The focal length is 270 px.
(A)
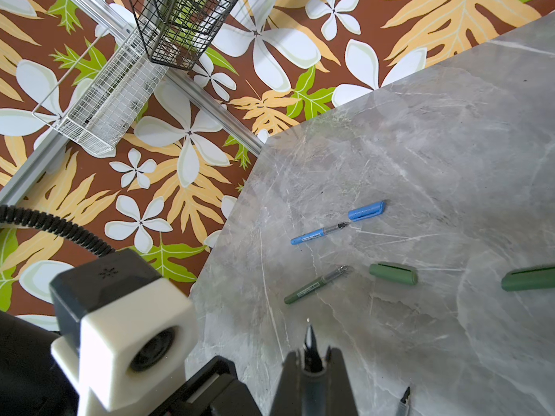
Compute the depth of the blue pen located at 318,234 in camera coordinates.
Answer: 0.430 meters
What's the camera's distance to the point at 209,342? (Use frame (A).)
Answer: 0.538 meters
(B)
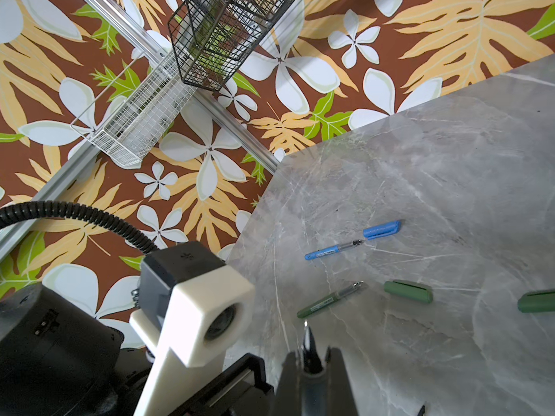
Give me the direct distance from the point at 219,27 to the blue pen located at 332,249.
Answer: 0.477 meters
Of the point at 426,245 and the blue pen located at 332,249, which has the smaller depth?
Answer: the point at 426,245
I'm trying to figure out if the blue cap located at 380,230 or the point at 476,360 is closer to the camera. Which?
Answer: the point at 476,360
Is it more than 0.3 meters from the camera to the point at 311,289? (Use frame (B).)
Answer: yes
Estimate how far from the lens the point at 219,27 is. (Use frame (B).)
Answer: 0.568 meters
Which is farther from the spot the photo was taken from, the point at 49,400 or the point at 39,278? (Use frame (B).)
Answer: the point at 39,278
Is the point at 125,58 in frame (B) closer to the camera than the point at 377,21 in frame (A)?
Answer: no
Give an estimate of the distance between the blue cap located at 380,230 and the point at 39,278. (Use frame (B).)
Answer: 0.709 meters
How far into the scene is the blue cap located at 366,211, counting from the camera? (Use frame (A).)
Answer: 0.369 meters
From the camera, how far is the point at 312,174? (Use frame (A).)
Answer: 0.550 meters
